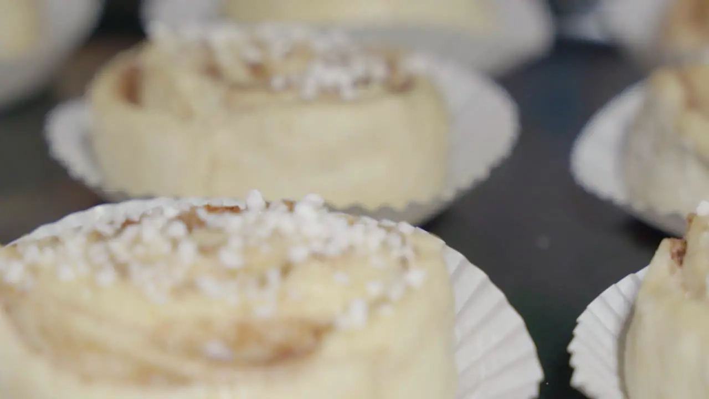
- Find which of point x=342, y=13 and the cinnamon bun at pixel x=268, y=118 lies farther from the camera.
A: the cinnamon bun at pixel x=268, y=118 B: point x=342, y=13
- B
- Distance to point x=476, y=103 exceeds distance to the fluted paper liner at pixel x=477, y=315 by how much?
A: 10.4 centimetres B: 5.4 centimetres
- A
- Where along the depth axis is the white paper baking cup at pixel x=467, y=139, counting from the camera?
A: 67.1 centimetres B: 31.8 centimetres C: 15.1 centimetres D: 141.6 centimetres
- B
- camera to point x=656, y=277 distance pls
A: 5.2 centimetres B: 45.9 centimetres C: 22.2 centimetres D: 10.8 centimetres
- C
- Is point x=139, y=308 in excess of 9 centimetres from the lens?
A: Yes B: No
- A
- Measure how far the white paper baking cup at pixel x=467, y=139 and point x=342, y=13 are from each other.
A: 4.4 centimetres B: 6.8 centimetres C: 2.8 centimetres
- B
